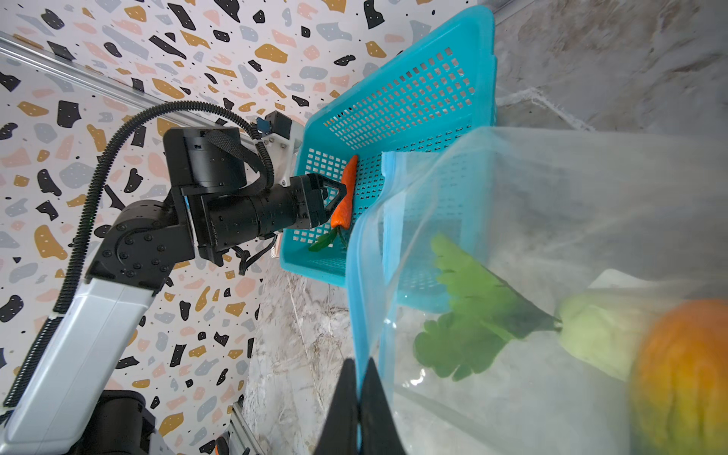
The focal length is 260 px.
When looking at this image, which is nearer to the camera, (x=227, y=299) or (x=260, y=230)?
(x=260, y=230)

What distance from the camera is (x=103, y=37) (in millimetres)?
491

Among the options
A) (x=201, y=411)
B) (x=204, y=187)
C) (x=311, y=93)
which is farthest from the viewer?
(x=201, y=411)

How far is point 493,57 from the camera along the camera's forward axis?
208 mm

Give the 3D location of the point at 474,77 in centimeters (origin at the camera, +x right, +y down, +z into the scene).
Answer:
(12.9, -15.4, 28.4)

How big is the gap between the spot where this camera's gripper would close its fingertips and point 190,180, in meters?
0.237

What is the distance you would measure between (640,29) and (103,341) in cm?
54.9

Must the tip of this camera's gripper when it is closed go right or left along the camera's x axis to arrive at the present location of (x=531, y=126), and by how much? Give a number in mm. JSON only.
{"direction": "right", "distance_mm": 185}

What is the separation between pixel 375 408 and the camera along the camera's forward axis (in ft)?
0.224

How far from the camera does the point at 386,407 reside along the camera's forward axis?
69mm

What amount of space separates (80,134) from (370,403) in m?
0.865

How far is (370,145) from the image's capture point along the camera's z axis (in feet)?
1.516

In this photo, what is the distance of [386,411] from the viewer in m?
0.068

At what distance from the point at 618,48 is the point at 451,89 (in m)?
0.145

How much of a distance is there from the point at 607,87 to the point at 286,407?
67.1cm

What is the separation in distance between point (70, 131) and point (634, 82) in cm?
96.7

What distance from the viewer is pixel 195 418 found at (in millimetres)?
693

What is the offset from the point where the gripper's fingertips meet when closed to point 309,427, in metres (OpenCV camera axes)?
(-0.087, 0.290, 0.362)

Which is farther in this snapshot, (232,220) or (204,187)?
(232,220)

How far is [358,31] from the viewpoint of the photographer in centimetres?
41.9

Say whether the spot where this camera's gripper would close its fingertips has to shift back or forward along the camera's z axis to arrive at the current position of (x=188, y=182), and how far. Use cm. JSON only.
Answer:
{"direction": "forward", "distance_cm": 15.0}

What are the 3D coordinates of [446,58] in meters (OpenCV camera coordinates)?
(0.095, -0.169, 0.277)

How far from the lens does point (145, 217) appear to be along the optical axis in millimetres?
233

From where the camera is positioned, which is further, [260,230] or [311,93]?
[311,93]

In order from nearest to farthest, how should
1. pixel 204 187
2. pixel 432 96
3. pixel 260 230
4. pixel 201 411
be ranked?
pixel 204 187 < pixel 260 230 < pixel 432 96 < pixel 201 411

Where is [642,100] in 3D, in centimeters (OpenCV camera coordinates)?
(23.5, -9.6, 21.1)

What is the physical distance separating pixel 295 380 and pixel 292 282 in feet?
0.641
